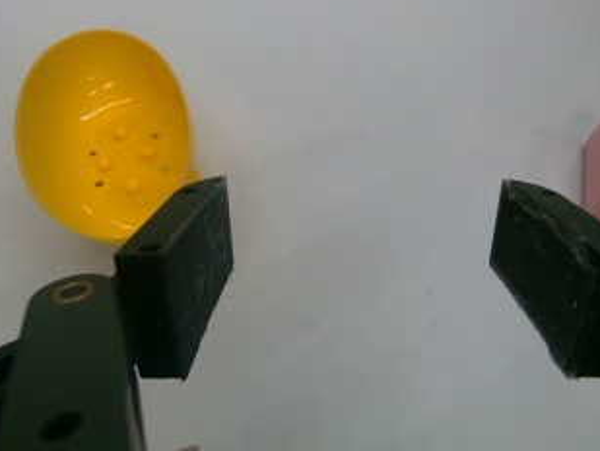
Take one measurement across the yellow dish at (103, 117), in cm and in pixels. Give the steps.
True size ≈ 8.5 cm
Edge pixels: (32, 192), (170, 72)
Size in pixels = √((170 - 32)² + (192 - 72)²) = 183 px
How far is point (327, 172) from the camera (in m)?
0.259
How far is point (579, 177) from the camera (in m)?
0.282
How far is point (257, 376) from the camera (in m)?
0.194
